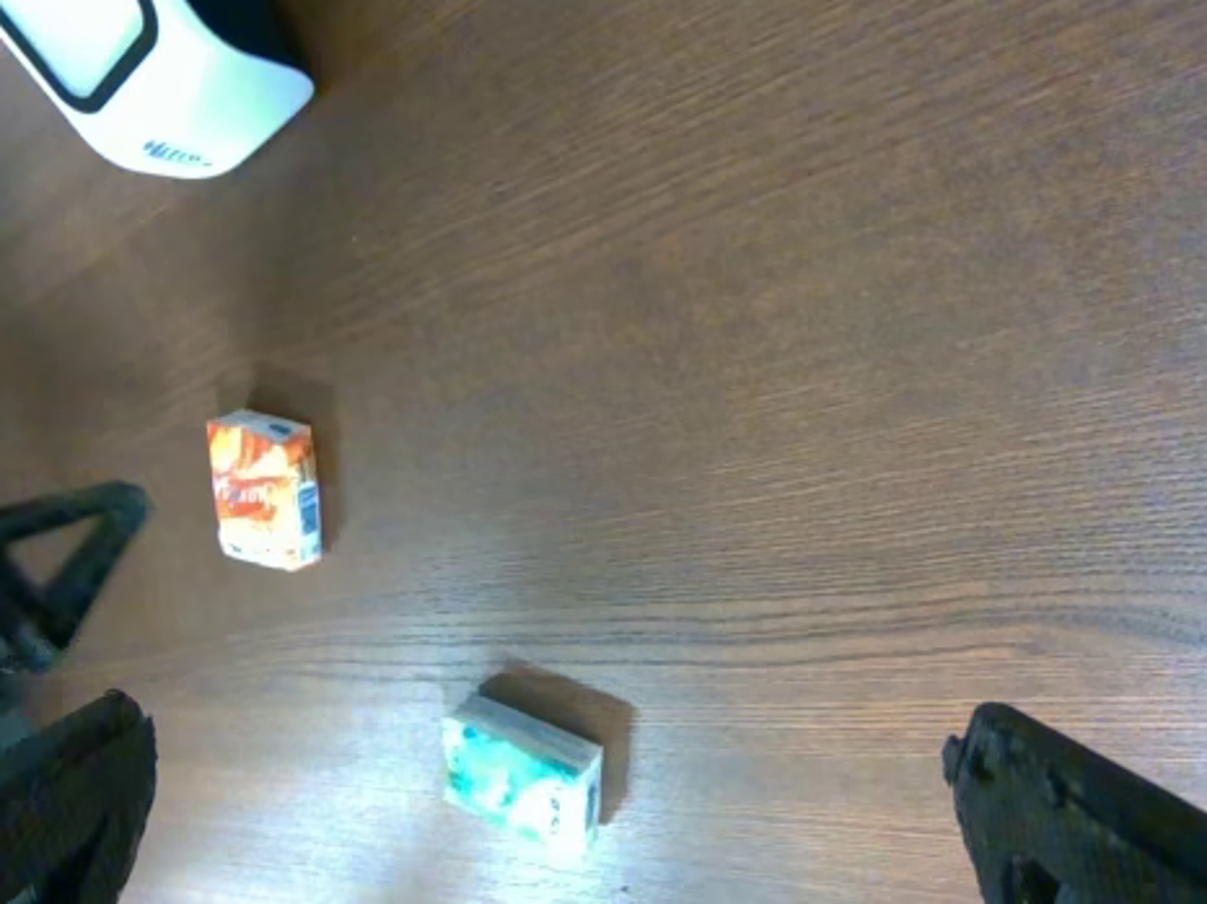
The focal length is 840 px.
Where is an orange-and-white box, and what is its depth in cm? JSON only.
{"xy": [262, 459], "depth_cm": 41.0}
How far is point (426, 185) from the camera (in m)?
0.35
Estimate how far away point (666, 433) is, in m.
0.32
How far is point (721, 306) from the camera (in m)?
0.30
